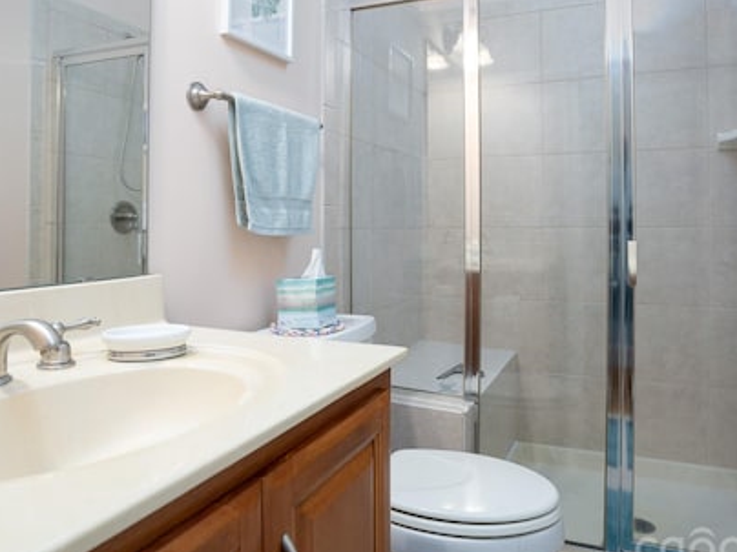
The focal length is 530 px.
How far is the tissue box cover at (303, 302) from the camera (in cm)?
142.7
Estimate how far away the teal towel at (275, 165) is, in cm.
142.5
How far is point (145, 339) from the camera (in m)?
0.91
